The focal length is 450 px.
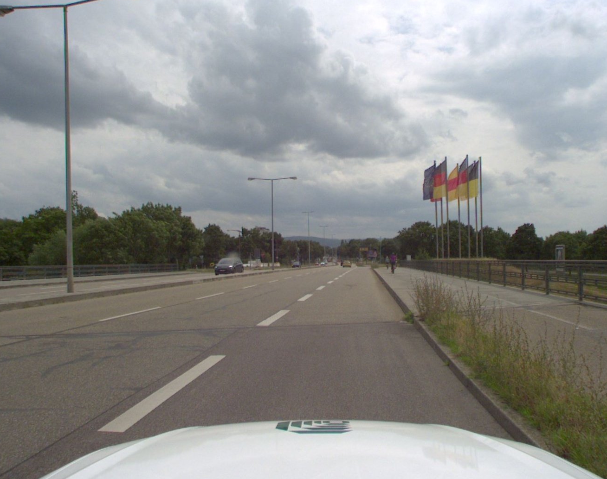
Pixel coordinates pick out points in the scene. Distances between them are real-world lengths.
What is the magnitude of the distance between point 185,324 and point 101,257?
5200cm

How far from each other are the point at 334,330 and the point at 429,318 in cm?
195

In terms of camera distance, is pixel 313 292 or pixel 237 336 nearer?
pixel 237 336

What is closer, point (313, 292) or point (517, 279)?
point (517, 279)

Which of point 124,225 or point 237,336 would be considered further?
point 124,225

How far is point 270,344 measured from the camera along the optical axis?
7.78 metres

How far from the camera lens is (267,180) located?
50.7 m

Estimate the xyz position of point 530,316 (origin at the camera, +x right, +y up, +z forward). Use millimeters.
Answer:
(4845, -1624, 9536)

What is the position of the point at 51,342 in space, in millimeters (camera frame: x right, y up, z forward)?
(-4407, -1782, 7858)

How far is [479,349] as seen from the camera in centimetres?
564

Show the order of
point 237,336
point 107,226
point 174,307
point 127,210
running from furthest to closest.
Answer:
point 127,210, point 107,226, point 174,307, point 237,336

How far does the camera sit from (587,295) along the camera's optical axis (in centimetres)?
1139

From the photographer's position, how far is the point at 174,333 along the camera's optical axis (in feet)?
28.8

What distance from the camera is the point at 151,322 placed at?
33.1ft

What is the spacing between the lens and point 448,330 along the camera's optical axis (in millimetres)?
7419

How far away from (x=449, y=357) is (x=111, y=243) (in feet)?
181

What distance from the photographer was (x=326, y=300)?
15.8 m

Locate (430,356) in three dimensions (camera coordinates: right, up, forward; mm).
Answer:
(1949, -1776, 6856)

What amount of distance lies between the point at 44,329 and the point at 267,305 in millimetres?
6240

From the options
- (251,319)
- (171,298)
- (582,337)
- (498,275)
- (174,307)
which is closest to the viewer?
(582,337)

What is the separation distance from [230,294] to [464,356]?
13.4 metres

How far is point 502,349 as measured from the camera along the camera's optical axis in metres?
5.00

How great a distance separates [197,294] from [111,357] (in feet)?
39.3
